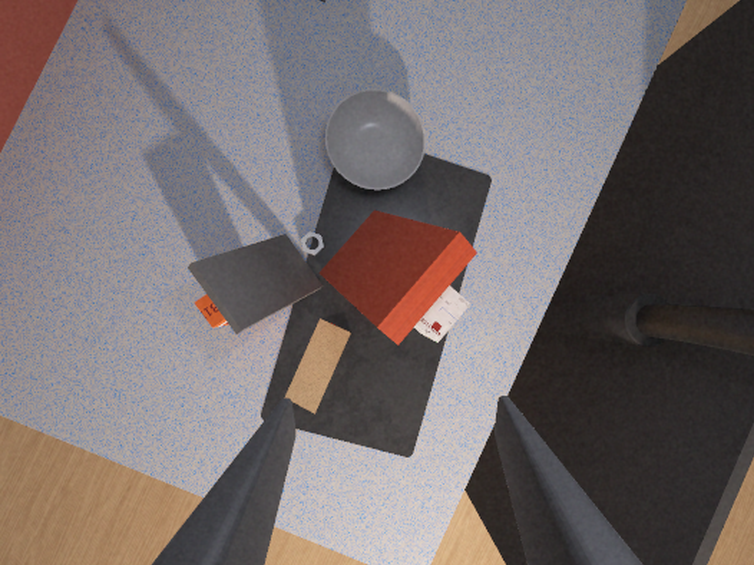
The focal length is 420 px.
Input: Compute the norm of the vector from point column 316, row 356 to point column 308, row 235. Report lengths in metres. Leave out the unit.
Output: 0.189
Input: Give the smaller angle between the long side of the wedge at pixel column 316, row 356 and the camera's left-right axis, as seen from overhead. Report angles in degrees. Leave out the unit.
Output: 66
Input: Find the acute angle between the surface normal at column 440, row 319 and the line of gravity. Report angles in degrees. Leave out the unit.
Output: 0
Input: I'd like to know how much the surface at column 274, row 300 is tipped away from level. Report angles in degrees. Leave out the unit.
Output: 55
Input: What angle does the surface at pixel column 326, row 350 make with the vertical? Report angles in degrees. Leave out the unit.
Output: 71
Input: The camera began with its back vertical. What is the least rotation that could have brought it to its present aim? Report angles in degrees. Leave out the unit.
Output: 87
